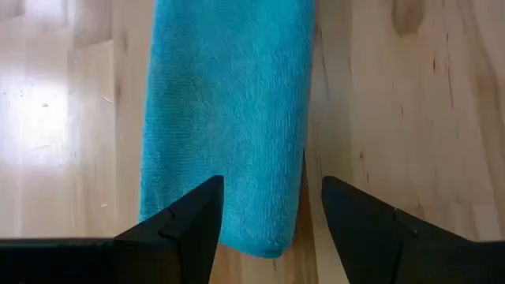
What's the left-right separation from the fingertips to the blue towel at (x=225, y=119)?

Left 27 mm.

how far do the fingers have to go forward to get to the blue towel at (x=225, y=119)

About 50 mm.

